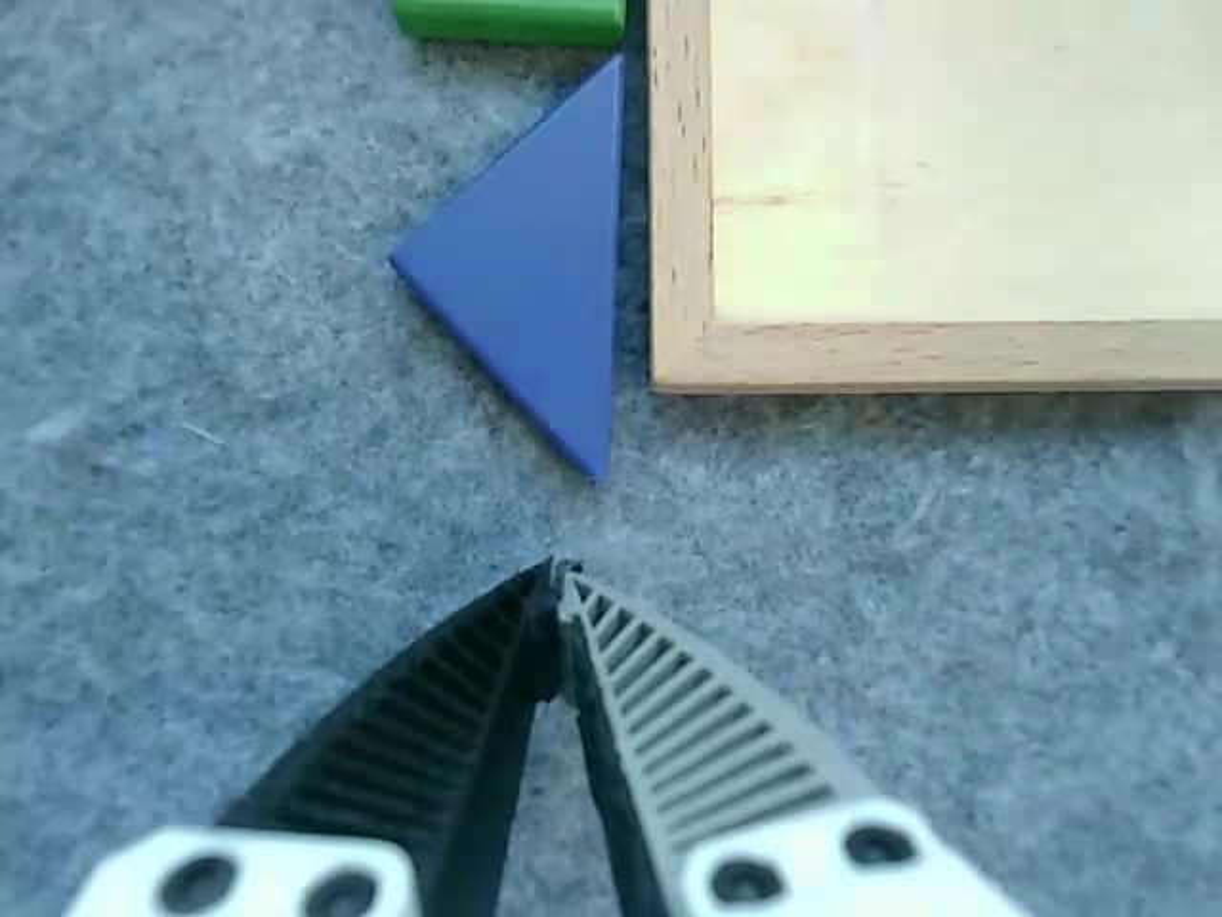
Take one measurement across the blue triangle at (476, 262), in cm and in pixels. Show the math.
Physical span ≈ 3.3 cm
Endpoints: (392, 260), (615, 267)
Apparent span = √((615 − 392)² + (267 − 260)²) = 223 px
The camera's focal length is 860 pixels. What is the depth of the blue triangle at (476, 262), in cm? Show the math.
Depth = focal length × physical span / apparent span = 860 × 3.3 / 223 = 12.7 cm
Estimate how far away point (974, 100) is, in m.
0.138
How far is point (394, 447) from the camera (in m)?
0.134
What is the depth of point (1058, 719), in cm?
13.2
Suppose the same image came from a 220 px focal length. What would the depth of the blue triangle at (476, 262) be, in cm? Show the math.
Depth = focal length × physical span / apparent span = 220 × 3.3 / 223 = 3.3 cm
